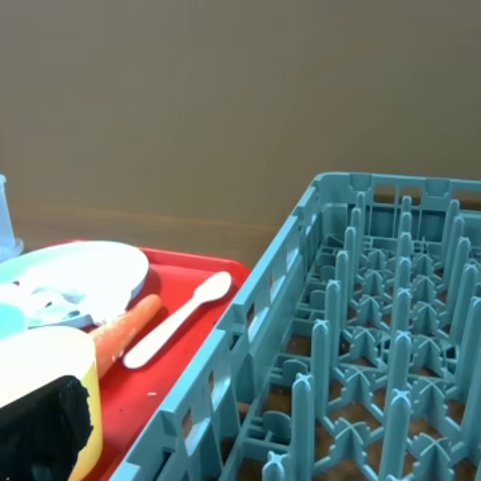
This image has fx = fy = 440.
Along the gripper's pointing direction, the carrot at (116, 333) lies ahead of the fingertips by two hundred thirty-six millimetres.
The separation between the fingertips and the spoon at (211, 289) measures three hundred eighty-eight millimetres.
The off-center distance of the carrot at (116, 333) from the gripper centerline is one hundred fifty-five millimetres left.
